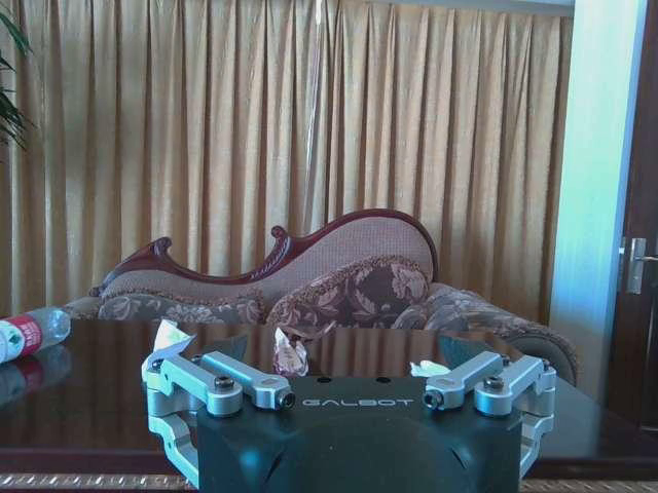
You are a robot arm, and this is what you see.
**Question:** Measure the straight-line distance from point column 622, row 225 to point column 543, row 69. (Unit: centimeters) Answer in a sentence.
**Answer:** Going straight from point column 622, row 225 to point column 543, row 69 covers 135.2 centimeters.

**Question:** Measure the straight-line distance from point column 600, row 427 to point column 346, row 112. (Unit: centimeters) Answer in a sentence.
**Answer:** Going straight from point column 600, row 427 to point column 346, row 112 covers 230.5 centimeters.

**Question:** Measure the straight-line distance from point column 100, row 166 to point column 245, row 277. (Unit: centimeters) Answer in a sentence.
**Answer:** Going straight from point column 100, row 166 to point column 245, row 277 covers 124.0 centimeters.

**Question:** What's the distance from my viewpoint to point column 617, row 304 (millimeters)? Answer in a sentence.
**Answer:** In this image, the depth of point column 617, row 304 is roughly 1750 millimeters.

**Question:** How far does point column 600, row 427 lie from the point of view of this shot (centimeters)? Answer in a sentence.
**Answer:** Point column 600, row 427 appears at a camera distance of 48.0 centimeters.

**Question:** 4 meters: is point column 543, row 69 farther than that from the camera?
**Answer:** No

